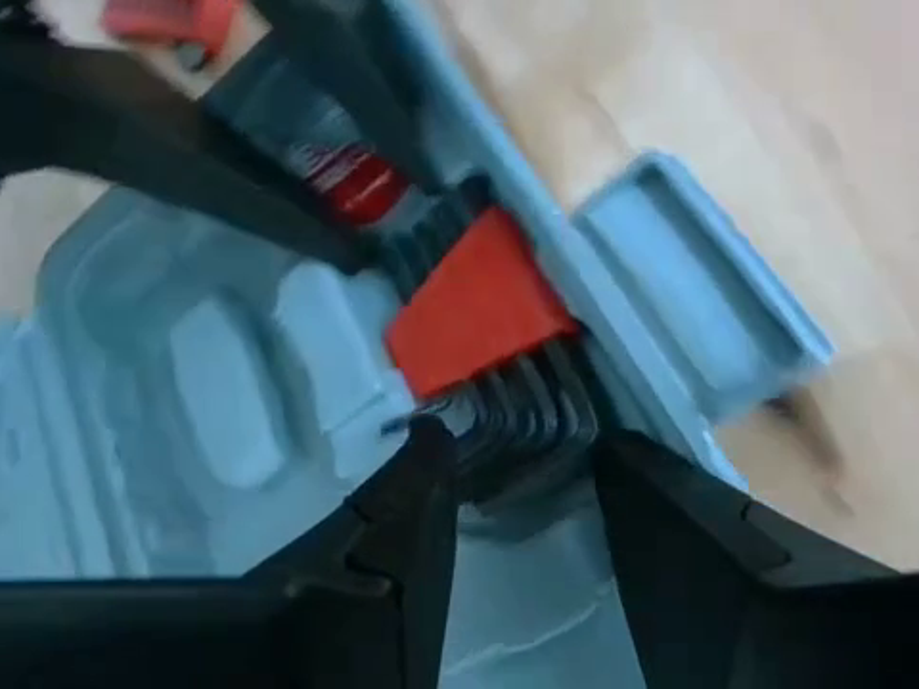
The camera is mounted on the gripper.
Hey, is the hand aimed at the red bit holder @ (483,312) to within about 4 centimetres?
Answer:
yes
